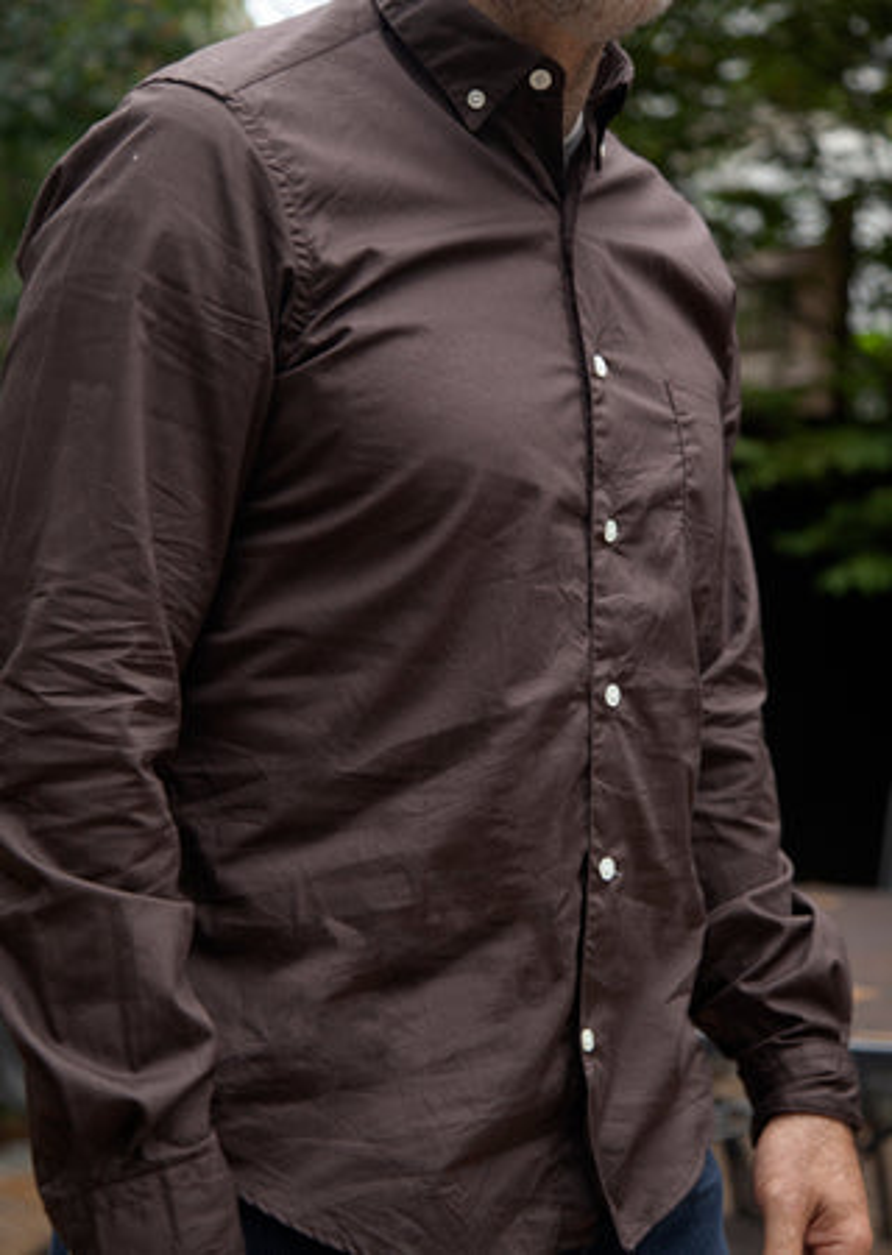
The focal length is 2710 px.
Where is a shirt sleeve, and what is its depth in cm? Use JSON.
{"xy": [751, 877], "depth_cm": 158.1}
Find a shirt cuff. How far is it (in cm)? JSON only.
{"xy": [801, 1083], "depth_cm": 154.3}
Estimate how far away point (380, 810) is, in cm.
132.6
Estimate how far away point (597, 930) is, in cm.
138.8
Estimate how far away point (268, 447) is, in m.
1.318
